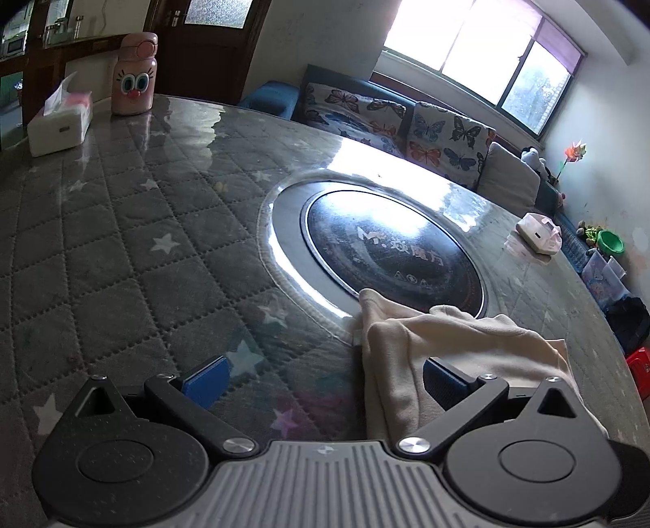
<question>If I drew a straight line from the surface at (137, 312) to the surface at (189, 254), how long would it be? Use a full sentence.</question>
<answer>As the crow flies, the surface at (137, 312) to the surface at (189, 254) is 6.7 centimeters.</answer>
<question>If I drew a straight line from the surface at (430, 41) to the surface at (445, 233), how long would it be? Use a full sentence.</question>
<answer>As the crow flies, the surface at (430, 41) to the surface at (445, 233) is 269.4 centimeters.</answer>
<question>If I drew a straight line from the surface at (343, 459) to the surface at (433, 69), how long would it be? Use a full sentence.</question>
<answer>As the crow flies, the surface at (343, 459) to the surface at (433, 69) is 299.7 centimeters.</answer>
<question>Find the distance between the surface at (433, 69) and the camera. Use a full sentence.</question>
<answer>The z-distance from the camera to the surface at (433, 69) is 208.2 centimeters.</answer>
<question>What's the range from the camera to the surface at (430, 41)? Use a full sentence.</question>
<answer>By my estimate, the surface at (430, 41) is 191.3 centimeters from the camera.</answer>
